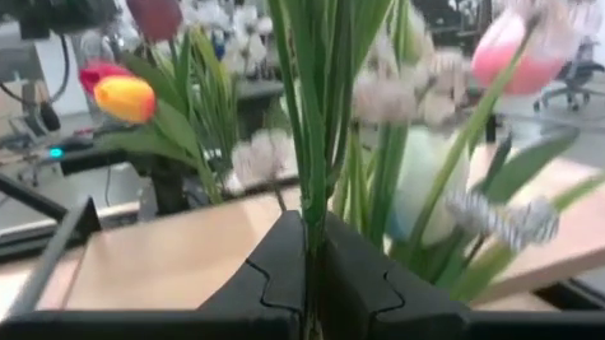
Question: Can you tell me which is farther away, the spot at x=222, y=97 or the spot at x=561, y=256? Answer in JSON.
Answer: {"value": "spot at x=222, y=97"}

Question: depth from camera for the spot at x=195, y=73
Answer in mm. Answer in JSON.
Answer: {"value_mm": 347}

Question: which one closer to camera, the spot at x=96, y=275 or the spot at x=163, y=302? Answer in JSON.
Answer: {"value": "spot at x=163, y=302"}

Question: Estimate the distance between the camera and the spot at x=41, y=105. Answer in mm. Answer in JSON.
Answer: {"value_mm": 4380}

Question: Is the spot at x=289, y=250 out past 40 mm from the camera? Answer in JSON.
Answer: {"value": true}

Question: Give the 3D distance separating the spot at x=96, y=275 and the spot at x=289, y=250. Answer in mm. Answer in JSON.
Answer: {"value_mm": 240}

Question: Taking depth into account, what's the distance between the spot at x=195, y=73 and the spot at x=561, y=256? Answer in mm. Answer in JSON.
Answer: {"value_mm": 287}

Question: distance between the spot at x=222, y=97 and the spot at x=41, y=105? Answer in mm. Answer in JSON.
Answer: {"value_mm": 4986}

